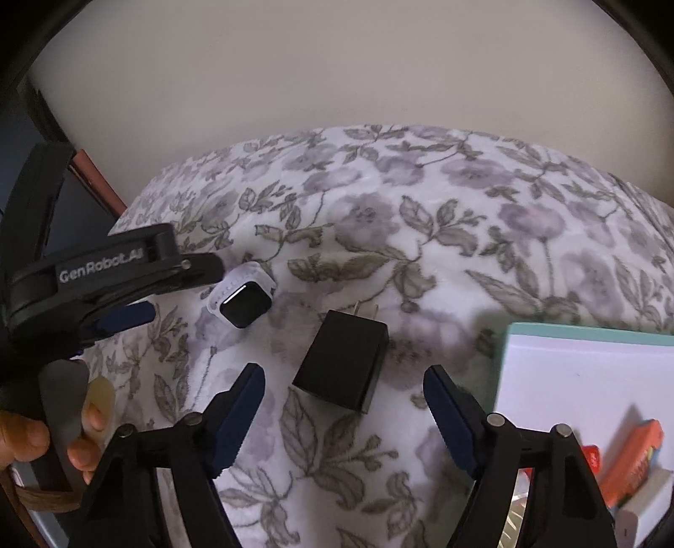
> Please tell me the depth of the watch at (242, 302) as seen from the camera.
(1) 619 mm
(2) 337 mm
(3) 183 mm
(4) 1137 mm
3
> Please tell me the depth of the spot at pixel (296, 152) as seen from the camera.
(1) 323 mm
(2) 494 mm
1
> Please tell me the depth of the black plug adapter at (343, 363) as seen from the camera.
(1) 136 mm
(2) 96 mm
1
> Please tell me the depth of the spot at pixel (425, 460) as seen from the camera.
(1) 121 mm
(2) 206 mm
1
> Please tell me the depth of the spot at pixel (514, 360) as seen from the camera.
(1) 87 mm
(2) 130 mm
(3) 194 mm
2
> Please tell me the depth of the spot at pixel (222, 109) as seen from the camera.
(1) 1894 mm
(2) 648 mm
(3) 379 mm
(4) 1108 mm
3
